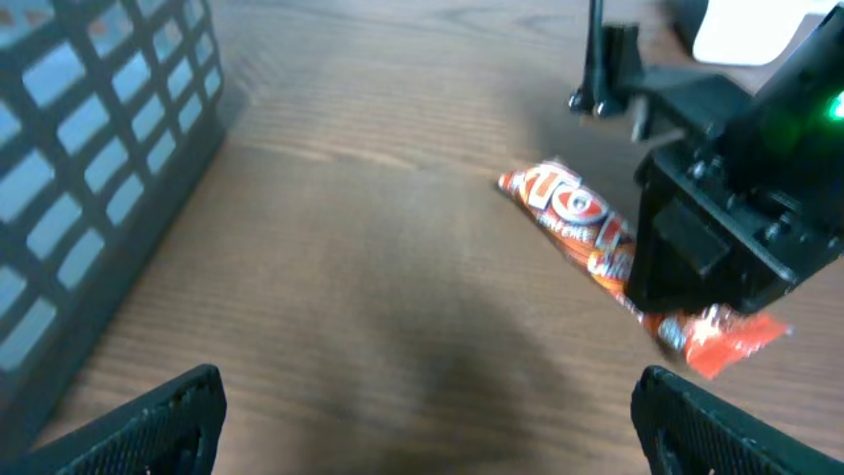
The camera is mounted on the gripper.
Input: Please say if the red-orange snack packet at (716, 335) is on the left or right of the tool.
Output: right
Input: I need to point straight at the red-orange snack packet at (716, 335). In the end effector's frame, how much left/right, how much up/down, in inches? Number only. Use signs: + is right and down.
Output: (5.6, 2.4)
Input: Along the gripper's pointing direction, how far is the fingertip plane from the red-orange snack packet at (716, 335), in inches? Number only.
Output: 3.7
